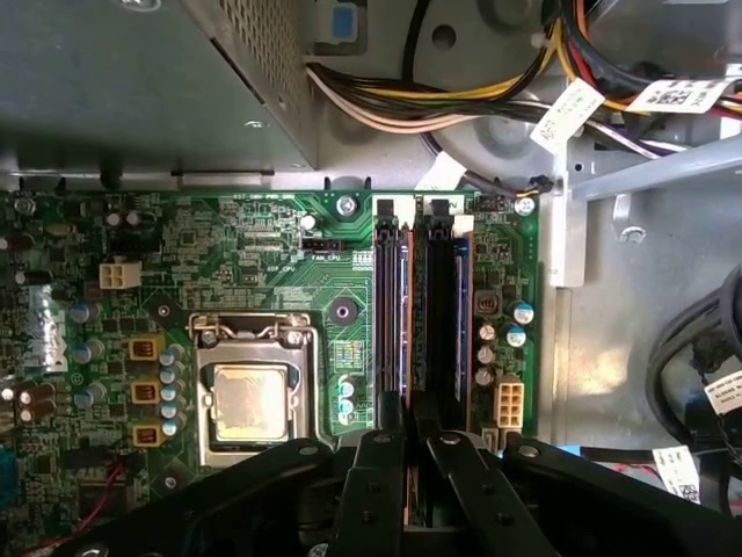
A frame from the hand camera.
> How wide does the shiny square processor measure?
Roughly 1.2 in.
